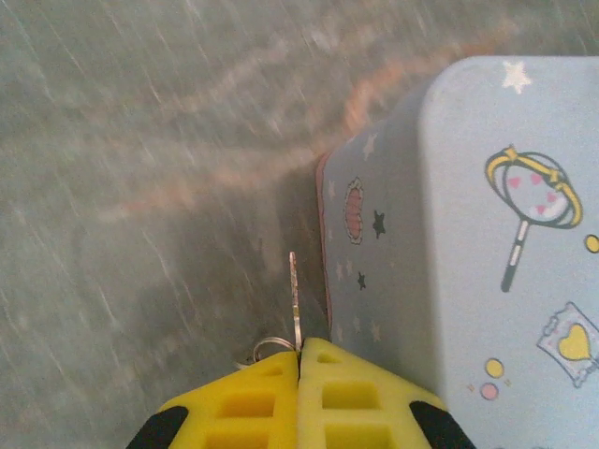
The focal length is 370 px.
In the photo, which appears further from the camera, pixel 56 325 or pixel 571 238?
pixel 56 325

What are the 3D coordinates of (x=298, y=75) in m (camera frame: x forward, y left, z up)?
(0.133, -0.001, 0.055)

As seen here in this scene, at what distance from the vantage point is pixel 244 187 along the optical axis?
0.13m

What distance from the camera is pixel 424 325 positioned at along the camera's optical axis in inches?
2.74

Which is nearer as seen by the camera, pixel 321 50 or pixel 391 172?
pixel 391 172

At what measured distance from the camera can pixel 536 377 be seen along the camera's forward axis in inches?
2.67

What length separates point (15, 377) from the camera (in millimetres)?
116

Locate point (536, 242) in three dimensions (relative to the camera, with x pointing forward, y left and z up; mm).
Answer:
(67, -45, -3)

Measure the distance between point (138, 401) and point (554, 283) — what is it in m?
0.13

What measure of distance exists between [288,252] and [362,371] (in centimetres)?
6.5

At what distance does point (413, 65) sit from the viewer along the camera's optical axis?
5.62 inches

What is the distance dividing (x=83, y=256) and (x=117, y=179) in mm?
28

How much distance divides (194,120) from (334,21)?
6.4 centimetres

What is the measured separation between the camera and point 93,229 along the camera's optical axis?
0.12 m

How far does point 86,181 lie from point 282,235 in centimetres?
6.7

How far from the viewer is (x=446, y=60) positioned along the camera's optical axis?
146 millimetres

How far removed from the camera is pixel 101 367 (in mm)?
121

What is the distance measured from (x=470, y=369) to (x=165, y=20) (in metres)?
0.14

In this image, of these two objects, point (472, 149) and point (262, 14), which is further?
point (262, 14)

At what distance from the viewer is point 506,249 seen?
0.07m

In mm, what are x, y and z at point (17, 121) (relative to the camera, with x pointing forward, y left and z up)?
(115, 87, 33)
